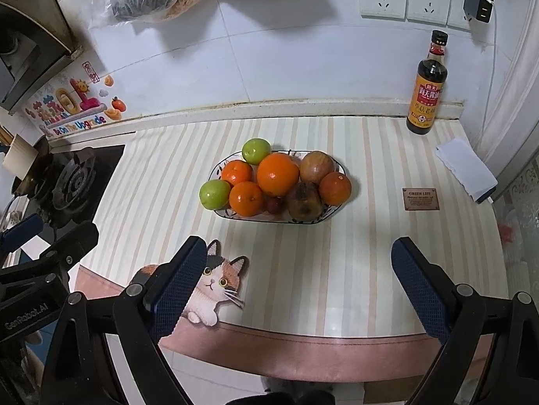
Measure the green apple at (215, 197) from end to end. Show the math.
True span ≈ 5.4 cm
Edges: (215, 179), (215, 210)
Apparent span = 210 − 179 = 31 px
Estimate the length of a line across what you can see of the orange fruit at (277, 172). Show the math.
True span ≈ 7.2 cm
Edges: (262, 189), (291, 159)
Apparent span = √((291 − 262)² + (189 − 159)²) = 42 px
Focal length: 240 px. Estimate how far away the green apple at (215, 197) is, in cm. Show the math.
Depth = focal length × true span / apparent span = 240 × 5.4 / 31 = 41.8 cm
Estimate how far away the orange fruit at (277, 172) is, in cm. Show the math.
Depth = focal length × true span / apparent span = 240 × 7.2 / 42 = 41.1 cm
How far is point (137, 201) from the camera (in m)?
0.503
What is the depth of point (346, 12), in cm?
37.1
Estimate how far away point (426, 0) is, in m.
0.311
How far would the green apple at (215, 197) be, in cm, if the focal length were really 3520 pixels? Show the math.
Depth = focal length × true span / apparent span = 3520 × 5.4 / 31 = 613.2 cm
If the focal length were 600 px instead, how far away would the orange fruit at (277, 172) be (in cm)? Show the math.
Depth = focal length × true span / apparent span = 600 × 7.2 / 42 = 102.9 cm
